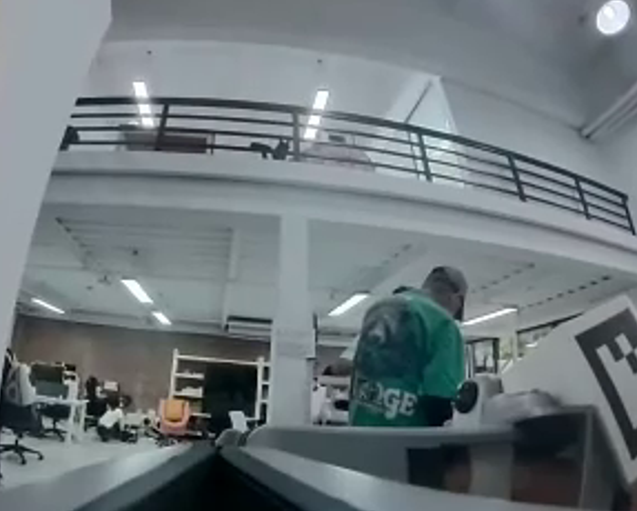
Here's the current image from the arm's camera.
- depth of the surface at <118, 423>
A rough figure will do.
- 4.3 m
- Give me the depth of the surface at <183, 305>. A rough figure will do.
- 4.9 m
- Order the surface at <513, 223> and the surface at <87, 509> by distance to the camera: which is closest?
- the surface at <87, 509>
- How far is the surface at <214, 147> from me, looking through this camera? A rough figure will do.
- 3.0 m
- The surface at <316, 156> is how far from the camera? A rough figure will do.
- 3.2 m
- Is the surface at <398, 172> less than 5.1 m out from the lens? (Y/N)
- Y
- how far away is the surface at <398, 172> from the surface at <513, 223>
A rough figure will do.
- 1.3 m
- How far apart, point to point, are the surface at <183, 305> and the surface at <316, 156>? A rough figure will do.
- 3.2 m
